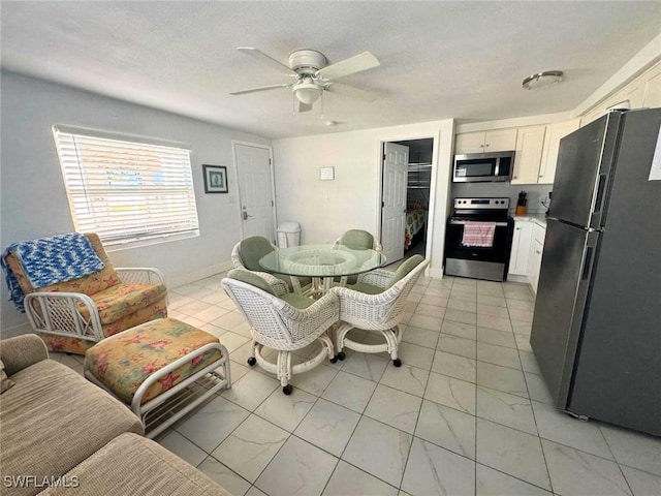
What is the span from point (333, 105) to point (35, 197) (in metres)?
2.99

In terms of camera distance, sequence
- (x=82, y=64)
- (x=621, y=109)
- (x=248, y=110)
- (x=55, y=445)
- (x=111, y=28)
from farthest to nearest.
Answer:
(x=248, y=110) > (x=82, y=64) > (x=111, y=28) > (x=621, y=109) > (x=55, y=445)

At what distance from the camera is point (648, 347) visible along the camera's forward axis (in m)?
1.27

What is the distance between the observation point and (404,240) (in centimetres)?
497

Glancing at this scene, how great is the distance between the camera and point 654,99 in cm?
178

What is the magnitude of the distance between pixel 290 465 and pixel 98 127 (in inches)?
138

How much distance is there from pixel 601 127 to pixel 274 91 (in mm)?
2403

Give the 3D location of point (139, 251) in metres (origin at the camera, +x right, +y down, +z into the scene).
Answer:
(-2.33, 0.04, 3.17)

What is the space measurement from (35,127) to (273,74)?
7.19 ft

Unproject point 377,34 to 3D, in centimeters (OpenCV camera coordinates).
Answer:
(29, -130, 158)

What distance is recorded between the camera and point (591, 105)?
2699 millimetres

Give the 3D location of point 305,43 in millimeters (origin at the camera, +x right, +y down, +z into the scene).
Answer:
(-161, -1301, 1654)

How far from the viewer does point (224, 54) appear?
179 centimetres

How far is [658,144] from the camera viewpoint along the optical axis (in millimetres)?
1126

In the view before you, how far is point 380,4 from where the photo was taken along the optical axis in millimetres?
1323

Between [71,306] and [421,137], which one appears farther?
[421,137]

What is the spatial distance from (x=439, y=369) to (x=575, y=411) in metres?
0.75

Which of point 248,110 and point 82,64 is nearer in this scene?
point 82,64

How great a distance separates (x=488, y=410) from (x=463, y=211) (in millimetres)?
3109

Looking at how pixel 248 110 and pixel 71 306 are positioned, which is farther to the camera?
pixel 248 110

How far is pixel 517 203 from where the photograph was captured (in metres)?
3.90

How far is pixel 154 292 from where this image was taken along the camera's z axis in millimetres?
2422

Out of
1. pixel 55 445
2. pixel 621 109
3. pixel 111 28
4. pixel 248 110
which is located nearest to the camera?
pixel 55 445
